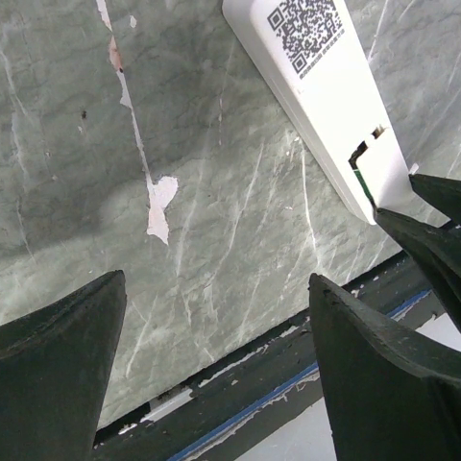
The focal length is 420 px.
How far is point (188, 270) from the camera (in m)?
0.205
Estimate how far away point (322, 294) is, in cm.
12.8
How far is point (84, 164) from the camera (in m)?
0.150
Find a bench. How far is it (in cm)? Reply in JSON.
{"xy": [0, 144], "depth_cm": 13.1}
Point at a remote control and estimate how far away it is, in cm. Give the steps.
Location: (327, 67)
Edges: (289, 118), (369, 68)
Size in pixels = √((369 − 289)² + (118 − 68)²) = 94 px
Actual size ≈ 3.8 cm
Depth = focal length × actual size / size in pixels = 420 × 3.8 / 94 = 17.0 cm
